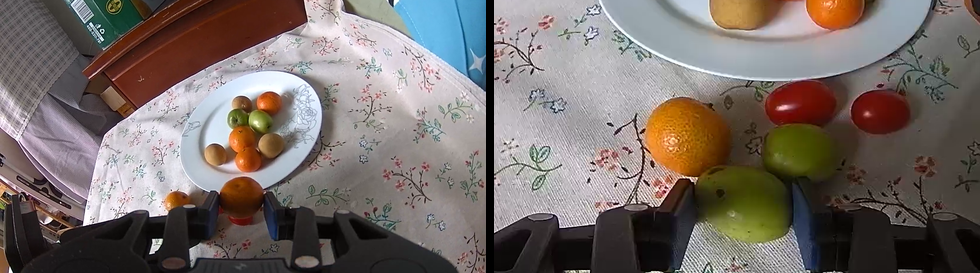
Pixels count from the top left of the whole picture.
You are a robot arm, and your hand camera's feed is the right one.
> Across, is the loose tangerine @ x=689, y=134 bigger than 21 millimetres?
yes
